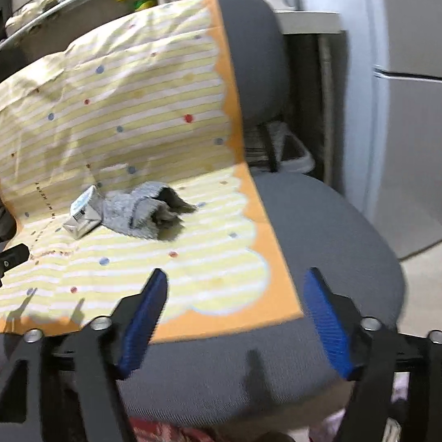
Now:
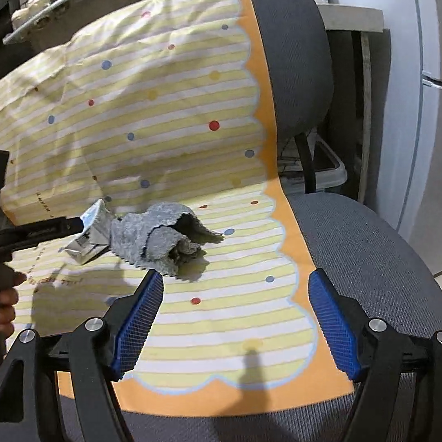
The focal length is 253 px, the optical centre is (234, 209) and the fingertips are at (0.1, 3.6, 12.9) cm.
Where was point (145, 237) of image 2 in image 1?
[132, 209]
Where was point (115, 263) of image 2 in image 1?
[107, 234]
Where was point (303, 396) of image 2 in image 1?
[259, 318]
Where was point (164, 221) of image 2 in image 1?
[148, 194]
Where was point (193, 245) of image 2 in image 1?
[171, 213]
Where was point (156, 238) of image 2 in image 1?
[142, 207]
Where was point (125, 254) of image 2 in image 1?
[115, 226]
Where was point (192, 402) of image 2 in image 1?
[169, 327]
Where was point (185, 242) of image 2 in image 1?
[165, 207]
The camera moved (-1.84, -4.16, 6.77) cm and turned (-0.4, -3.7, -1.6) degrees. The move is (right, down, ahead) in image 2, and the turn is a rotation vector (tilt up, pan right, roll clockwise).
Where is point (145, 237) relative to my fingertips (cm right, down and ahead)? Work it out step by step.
Match in image 1: (132, 209)
Lens distortion: too large to triangulate
Depth by eye ≈ 29.4 cm
Right of the camera ≈ -10.9 cm
Down from the camera ≈ 3.4 cm
Offset = (right, down, depth) − fingertips = (-10.9, 3.4, 29.4) − (0.1, 3.6, 12.9) = (-11.0, -0.2, 16.5) cm
Between the fingers? no
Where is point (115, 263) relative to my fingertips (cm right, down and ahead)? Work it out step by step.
Match in image 1: (107, 234)
Lens distortion: too large to triangulate
Depth by eye ≈ 31.0 cm
Right of the camera ≈ -16.1 cm
Down from the camera ≈ 7.2 cm
Offset = (right, down, depth) − fingertips = (-16.1, 7.2, 31.0) − (0.1, 3.6, 12.9) = (-16.2, 3.6, 18.1) cm
Between the fingers? no
